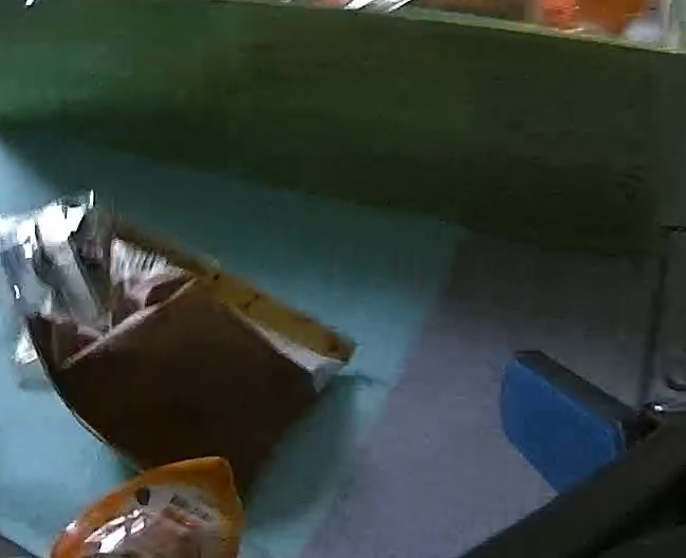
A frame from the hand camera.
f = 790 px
Depth comparison of the spot at pixel (418, 497) and the spot at pixel (399, 336): the farther is the spot at pixel (399, 336).
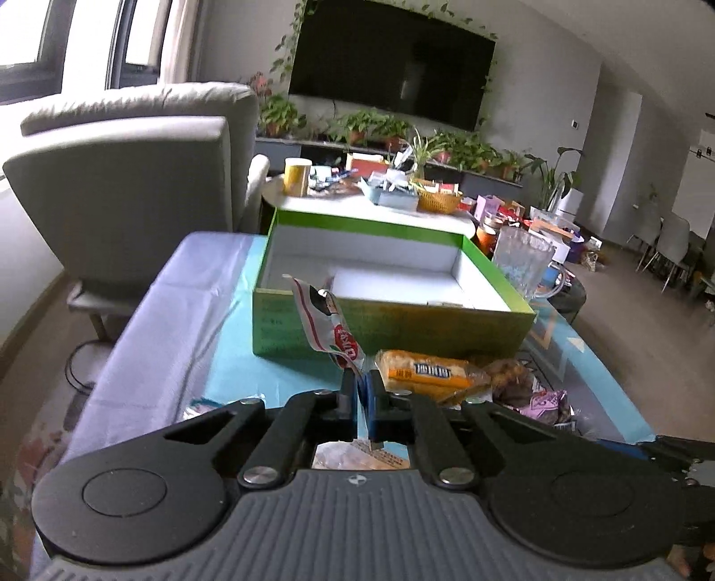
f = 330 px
Depth comparison of the spot at pixel (489, 252) and the spot at pixel (200, 36): the farther is the spot at pixel (200, 36).
